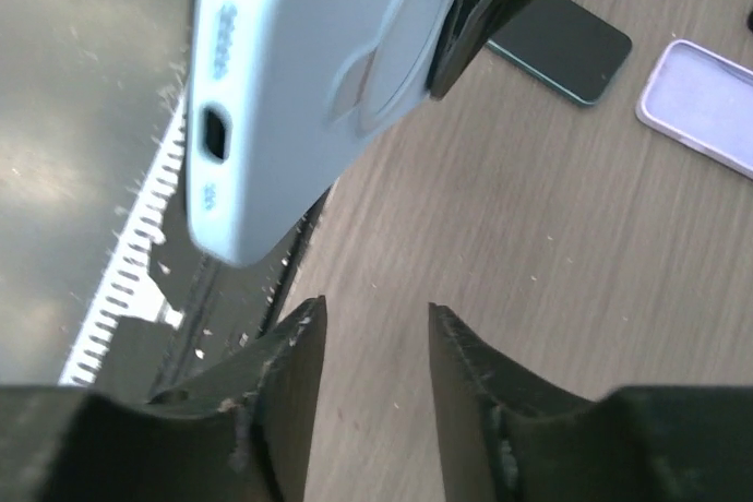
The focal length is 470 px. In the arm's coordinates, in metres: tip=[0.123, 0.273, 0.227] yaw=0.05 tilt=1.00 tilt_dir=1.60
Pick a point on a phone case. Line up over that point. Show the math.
Phone case: at (710, 104)
Spot straight below the gripper: (369, 312)
Gap right in the picture ≈ 0.277 m
Gap up in the picture ≈ 0.169 m
Picture right, in the arm's axes = (cos(yaw), sin(yaw)) = (cos(0.05), sin(0.05)) = (0.999, 0.050)
Picture up, in the arm's axes = (-sin(yaw), cos(yaw)) = (-0.050, 0.999)
Move = gap right × picture right + gap up × picture up = 0.277 × (0.999, 0.050) + 0.169 × (-0.050, 0.999) = (0.268, 0.183) m
New position = tip + move = (0.123, 0.273) + (0.268, 0.183) = (0.391, 0.456) m
Distance to move = √(0.268² + 0.183²) = 0.325 m
Lined up to begin with (within 0.02 m)? 0.325 ≥ 0.02, so no
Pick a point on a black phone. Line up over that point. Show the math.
Black phone: at (557, 40)
Spot straight below the gripper: (369, 312)
Gap right in the picture ≈ 0.150 m
Gap up in the picture ≈ 0.219 m
Picture right, in the arm's axes = (cos(yaw), sin(yaw)) = (cos(0.05), sin(0.05)) = (0.999, 0.050)
Picture up, in the arm's axes = (-sin(yaw), cos(yaw)) = (-0.050, 0.999)
Move = gap right × picture right + gap up × picture up = 0.150 × (0.999, 0.050) + 0.219 × (-0.050, 0.999) = (0.139, 0.226) m
New position = tip + move = (0.123, 0.273) + (0.139, 0.226) = (0.262, 0.499) m
Distance to move = √(0.139² + 0.226²) = 0.265 m
Lined up to begin with (within 0.02 m)? 0.265 ≥ 0.02, so no
